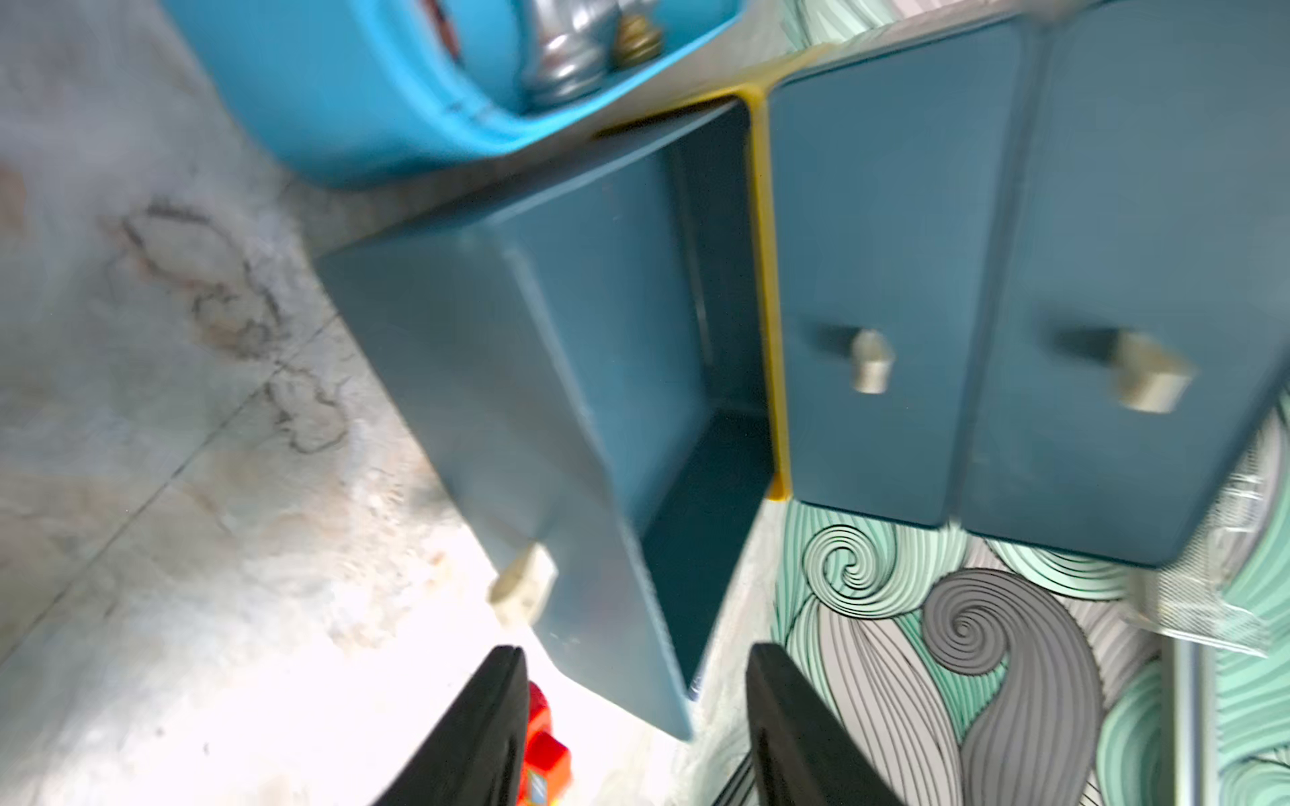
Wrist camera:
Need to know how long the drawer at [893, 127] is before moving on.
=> 18.2 centimeters
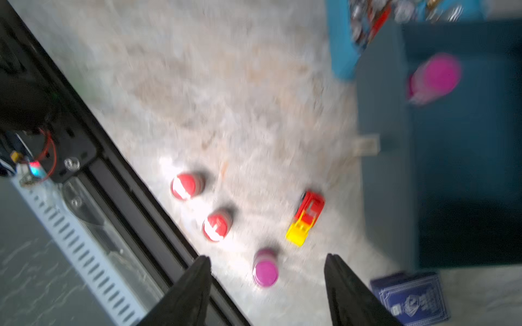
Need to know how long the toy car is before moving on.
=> 7.1 centimeters
